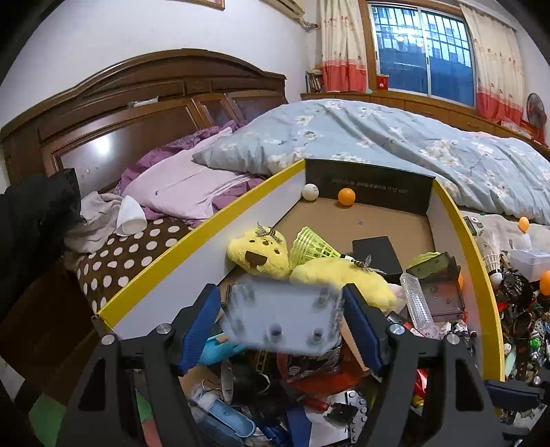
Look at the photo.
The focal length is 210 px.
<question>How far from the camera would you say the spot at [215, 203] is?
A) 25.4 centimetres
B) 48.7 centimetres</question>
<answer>B) 48.7 centimetres</answer>
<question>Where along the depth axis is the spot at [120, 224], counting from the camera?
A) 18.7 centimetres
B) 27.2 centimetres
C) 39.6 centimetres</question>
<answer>C) 39.6 centimetres</answer>
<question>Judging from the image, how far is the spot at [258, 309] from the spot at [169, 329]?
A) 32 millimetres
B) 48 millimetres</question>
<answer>B) 48 millimetres</answer>
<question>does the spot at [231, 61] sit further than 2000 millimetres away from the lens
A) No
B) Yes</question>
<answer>A) No</answer>
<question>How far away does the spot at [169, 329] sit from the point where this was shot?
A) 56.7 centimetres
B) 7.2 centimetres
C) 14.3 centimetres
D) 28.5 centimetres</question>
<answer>B) 7.2 centimetres</answer>
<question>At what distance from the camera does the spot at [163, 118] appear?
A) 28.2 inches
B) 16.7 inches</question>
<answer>A) 28.2 inches</answer>
